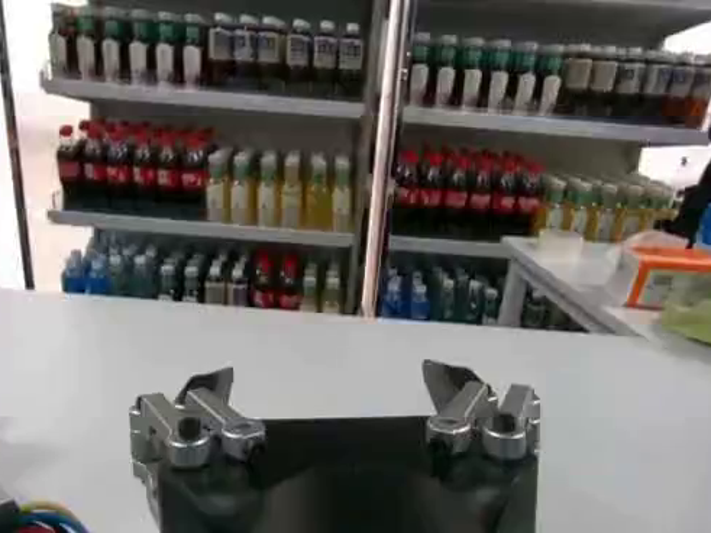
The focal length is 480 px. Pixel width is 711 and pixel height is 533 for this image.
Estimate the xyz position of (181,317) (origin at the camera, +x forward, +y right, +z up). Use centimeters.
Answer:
(60.1, -22.4, -6.6)

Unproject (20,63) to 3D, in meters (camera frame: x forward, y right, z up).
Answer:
(1.737, -1.280, 0.778)

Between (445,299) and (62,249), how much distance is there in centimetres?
160.8

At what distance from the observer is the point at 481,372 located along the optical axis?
0.56m

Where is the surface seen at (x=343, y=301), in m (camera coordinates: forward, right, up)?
(1.472, -0.039, -0.109)

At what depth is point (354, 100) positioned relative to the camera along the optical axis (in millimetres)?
1331

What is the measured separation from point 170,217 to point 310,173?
0.42 meters

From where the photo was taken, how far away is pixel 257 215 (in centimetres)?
138.2

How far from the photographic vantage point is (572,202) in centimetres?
142.9

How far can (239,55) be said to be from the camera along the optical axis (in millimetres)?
1280

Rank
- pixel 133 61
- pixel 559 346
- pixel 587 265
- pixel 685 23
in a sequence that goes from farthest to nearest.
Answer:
pixel 685 23 → pixel 133 61 → pixel 587 265 → pixel 559 346

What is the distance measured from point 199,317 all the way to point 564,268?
766 mm

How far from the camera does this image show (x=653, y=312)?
0.83m

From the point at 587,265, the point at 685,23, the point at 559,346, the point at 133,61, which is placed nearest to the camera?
the point at 559,346

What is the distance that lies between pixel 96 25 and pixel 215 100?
0.38 metres

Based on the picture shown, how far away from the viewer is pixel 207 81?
1306 millimetres

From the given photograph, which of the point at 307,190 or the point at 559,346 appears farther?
the point at 307,190

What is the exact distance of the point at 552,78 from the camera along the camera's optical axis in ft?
4.39

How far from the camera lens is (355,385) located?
0.50 meters

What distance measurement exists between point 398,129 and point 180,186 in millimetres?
629

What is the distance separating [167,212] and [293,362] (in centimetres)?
99.1

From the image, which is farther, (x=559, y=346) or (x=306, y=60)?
(x=306, y=60)

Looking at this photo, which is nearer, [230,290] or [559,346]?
[559,346]
